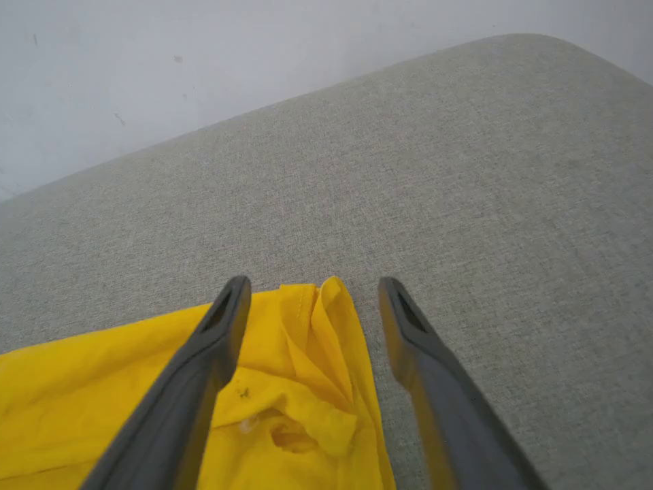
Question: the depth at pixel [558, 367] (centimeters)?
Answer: Close to 15.2 cm.

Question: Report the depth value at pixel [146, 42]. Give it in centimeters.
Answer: Looks like 42.6 cm.

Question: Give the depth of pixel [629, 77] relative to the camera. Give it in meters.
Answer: 0.265 m from the camera.

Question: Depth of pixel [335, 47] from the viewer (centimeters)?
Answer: I'd estimate 47.6 cm.

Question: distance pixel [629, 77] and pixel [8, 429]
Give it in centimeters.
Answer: I'd say 49.0 cm.

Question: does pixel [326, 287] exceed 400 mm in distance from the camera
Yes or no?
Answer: no

